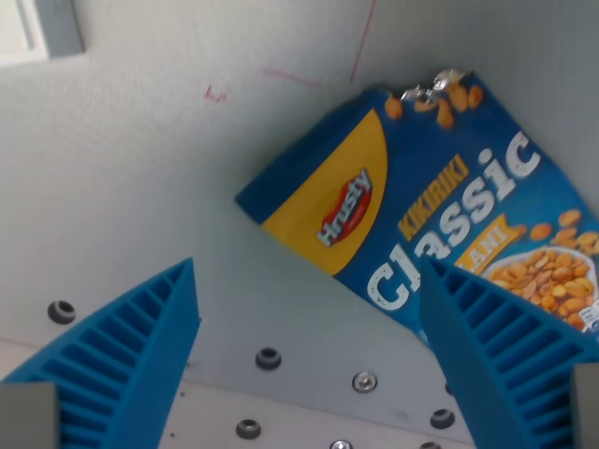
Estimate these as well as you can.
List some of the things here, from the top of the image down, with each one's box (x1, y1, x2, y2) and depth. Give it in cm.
white plastic box: [0, 0, 82, 67]; 26.3 cm
blue peanut snack bag: [236, 70, 599, 343]; 31.3 cm
black rubber grommet: [48, 301, 76, 325]; 37.6 cm
black rubber grommet: [255, 347, 282, 370]; 39.0 cm
metal screw: [352, 370, 377, 393]; 39.9 cm
black rubber grommet: [430, 409, 455, 429]; 41.6 cm
black rubber grommet: [236, 419, 261, 440]; 41.2 cm

